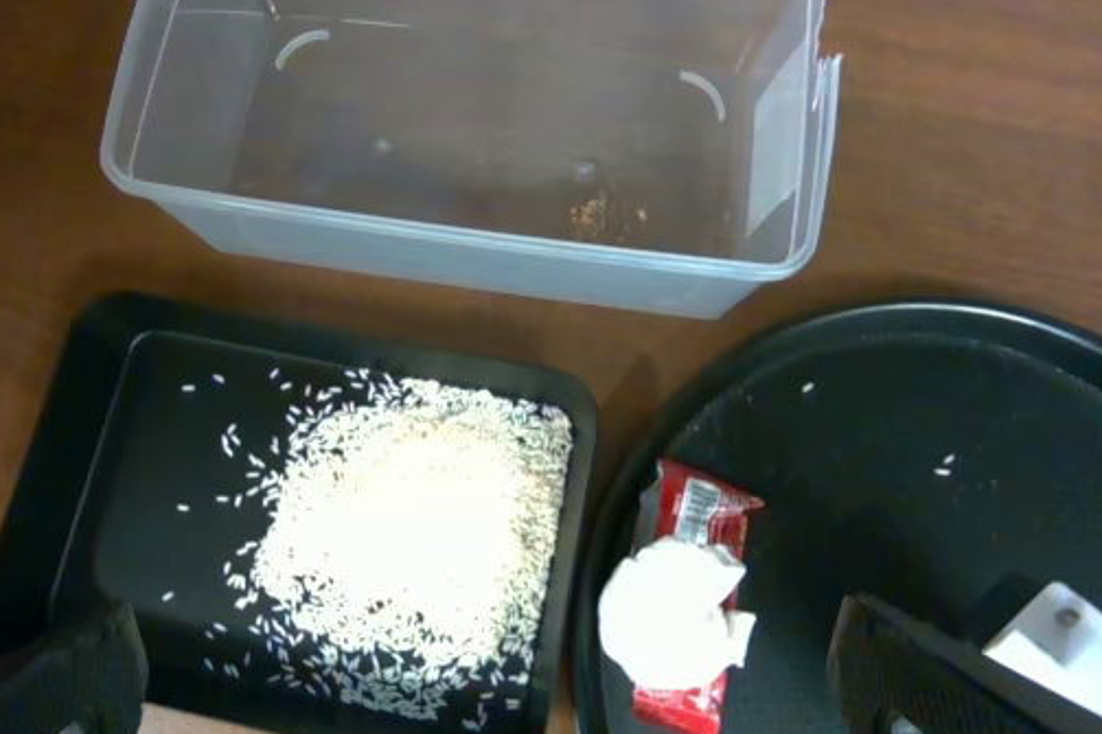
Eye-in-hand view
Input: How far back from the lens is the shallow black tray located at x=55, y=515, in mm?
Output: 362 mm
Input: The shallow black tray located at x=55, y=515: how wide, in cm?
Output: 27.1 cm
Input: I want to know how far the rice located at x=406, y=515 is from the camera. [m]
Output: 0.369 m
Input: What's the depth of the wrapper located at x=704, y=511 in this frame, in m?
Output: 0.328 m
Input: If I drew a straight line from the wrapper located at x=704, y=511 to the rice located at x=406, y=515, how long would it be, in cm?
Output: 14.8 cm
